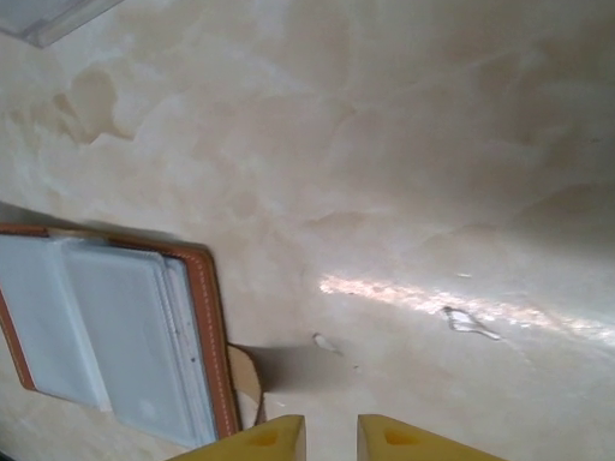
Pixel (x=99, y=451) vs the table seen at (x=485, y=147): is the first one farther from the camera? yes
Compute the depth difference, pixel (x=31, y=139) minus pixel (x=466, y=369). Round it. Say it as you would aloud. eight centimetres
Farther one, pixel (x=228, y=275) or pixel (x=24, y=306)? pixel (x=24, y=306)
i need the depth for pixel (x=406, y=366)
Round it. Say it as you would aloud. fifteen centimetres
I want to know how far pixel (x=282, y=412) is from the camera. Round it. Say it as you would aloud. nineteen centimetres
Can you measure the table seen at (x=485, y=147) to pixel (x=406, y=366)? Round it. Say it as you would aloud. seven centimetres
